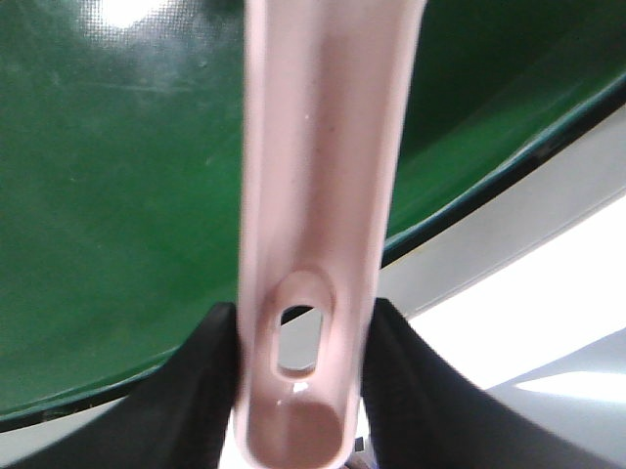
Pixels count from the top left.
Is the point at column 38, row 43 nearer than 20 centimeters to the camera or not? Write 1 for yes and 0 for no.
1
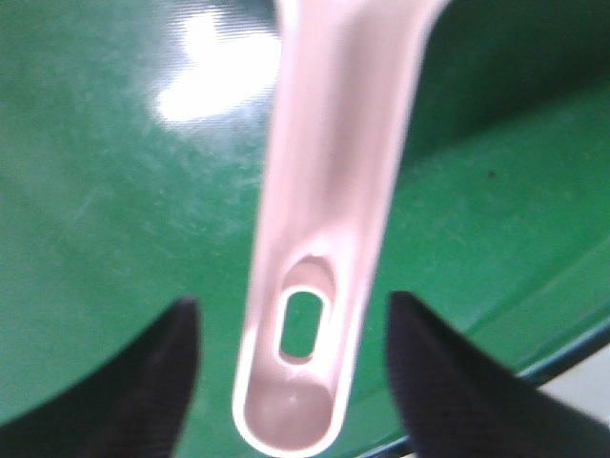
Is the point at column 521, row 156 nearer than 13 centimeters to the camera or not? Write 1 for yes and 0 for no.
0
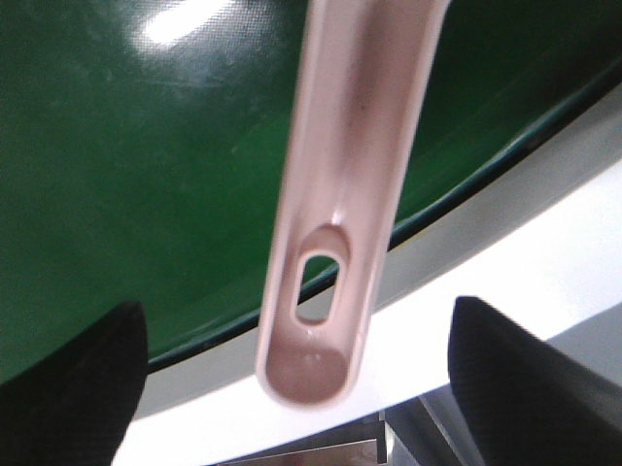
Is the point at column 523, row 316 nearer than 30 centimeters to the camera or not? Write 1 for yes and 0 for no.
1
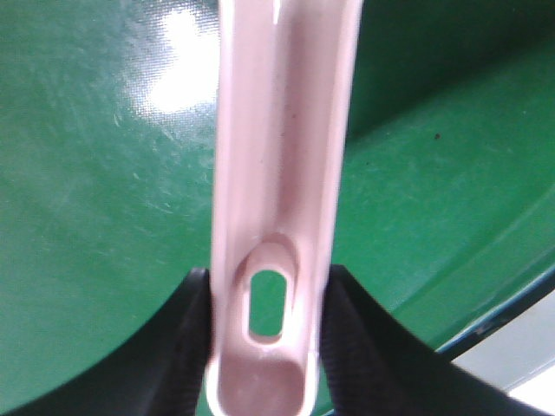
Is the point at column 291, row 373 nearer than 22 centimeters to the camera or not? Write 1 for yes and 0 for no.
1
